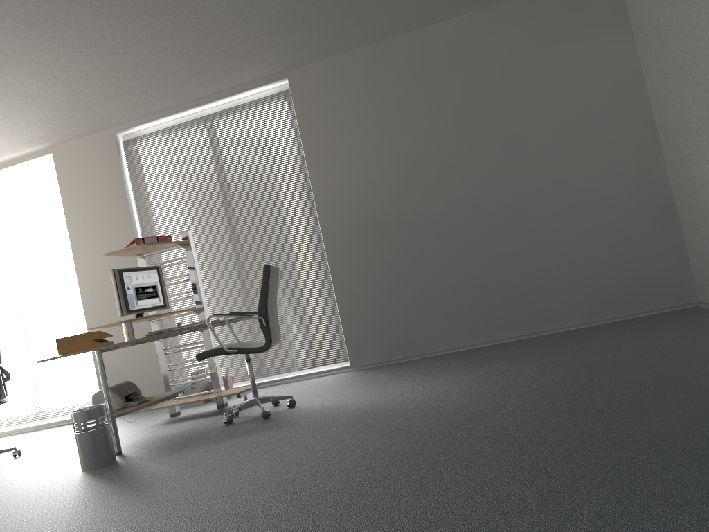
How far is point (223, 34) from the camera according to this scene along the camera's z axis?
497cm

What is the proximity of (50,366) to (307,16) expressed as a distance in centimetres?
483

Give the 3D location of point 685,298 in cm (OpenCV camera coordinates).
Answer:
(279, 27, 518)

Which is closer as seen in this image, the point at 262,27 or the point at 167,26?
the point at 167,26

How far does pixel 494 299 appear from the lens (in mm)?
5564

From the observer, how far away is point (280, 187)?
6.14m

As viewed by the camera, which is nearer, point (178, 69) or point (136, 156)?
point (178, 69)

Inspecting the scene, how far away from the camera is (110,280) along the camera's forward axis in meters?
6.54

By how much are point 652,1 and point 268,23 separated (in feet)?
9.62

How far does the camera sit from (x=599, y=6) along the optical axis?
5327mm

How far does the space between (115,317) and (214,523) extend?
15.6 ft

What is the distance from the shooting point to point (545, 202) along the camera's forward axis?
545cm

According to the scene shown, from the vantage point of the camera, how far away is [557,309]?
5431 millimetres

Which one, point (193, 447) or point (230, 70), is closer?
point (193, 447)

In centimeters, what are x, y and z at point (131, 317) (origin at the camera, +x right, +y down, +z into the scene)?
(-235, 54, 648)

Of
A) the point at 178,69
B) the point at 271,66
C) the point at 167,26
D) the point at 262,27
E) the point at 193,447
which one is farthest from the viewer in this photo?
the point at 271,66

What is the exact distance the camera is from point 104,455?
381 cm

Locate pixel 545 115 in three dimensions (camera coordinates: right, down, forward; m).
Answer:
(1.69, -1.34, 5.44)

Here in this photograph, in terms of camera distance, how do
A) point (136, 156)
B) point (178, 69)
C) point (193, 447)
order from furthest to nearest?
point (136, 156), point (178, 69), point (193, 447)

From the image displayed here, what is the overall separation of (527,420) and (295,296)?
3.67 meters

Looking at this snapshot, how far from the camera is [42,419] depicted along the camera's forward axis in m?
6.84

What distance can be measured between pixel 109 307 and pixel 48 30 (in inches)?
122

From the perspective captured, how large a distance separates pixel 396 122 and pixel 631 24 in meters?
2.17
